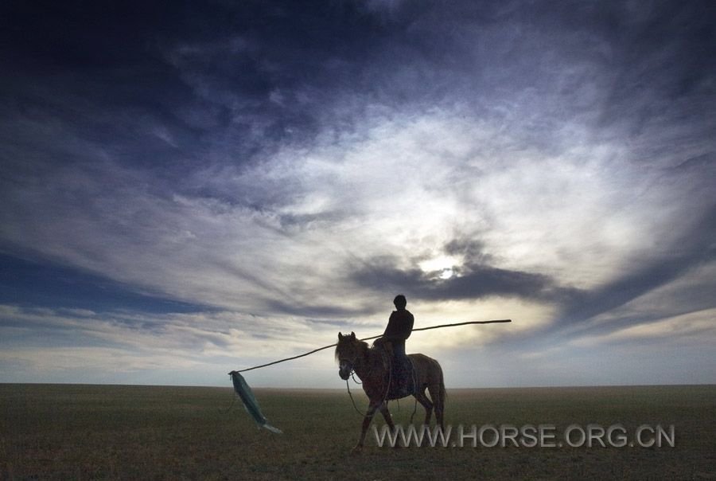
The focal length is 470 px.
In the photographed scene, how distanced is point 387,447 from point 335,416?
15760 mm

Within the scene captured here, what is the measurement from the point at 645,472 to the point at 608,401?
144ft

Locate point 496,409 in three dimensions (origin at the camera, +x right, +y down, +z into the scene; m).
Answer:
(10.10, 12.30, 34.06)

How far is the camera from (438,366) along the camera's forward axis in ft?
48.1

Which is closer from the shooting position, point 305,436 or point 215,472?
point 215,472

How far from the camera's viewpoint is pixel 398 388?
1279cm

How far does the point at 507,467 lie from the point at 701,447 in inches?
271

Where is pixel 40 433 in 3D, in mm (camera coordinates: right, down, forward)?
(-11469, 6979, 16938)

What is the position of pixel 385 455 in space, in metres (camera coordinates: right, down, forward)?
(0.68, 5.30, 11.54)

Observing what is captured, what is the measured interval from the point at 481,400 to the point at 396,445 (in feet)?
153

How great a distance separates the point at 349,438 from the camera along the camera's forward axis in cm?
1577

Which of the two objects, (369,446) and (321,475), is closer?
(321,475)

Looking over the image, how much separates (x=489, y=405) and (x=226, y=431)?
93.3ft

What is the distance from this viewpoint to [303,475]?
31.3ft

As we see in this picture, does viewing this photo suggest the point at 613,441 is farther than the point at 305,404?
No

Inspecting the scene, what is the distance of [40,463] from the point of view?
1101 cm

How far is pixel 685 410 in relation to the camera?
2927 cm

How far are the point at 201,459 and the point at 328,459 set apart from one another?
3114 mm

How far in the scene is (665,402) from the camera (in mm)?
41906

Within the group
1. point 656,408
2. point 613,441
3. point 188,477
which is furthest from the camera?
point 656,408

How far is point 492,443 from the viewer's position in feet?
45.9

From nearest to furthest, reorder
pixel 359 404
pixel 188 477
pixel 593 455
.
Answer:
pixel 188 477 → pixel 593 455 → pixel 359 404

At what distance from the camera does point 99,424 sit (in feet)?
70.4
